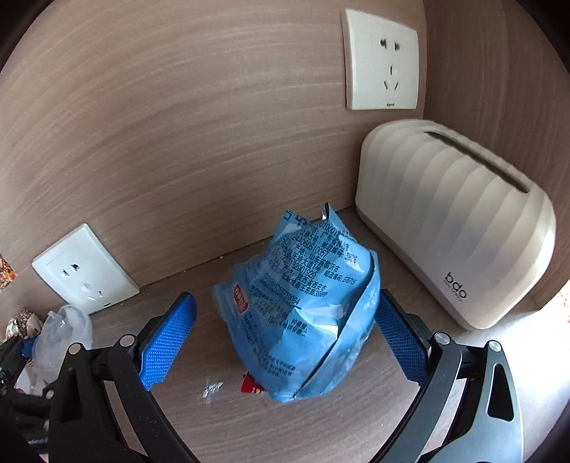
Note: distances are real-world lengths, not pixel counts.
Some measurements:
point column 394, row 122 / point column 306, row 115 distance	7.5 cm
camera range to point column 165, row 383	11.1 cm
range to point column 306, row 115	13.8 cm
point column 394, row 122 observed depth	14.5 cm
